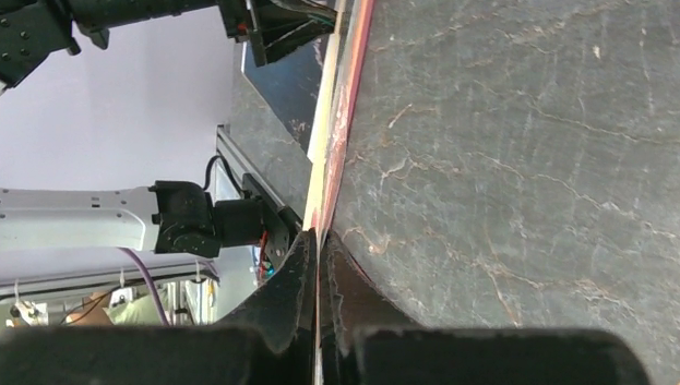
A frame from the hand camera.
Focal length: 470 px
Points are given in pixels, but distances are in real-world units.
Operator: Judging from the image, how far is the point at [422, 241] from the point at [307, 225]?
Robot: 19.3 centimetres.
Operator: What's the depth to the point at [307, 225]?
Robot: 50.4 centimetres.
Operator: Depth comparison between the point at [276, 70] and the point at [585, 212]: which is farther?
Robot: The point at [276, 70].
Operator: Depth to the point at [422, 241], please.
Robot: 33.5 centimetres.
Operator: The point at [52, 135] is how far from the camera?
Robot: 76.3 centimetres.
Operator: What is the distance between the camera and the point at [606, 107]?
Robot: 21.0 centimetres.
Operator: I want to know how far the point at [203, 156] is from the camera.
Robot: 89.4 centimetres.
